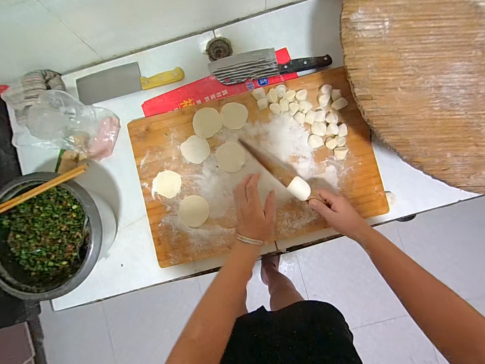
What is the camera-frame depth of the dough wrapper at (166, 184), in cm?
50.4
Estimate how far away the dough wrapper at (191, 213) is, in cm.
50.3
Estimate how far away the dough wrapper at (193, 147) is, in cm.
50.4
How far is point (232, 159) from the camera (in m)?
0.499
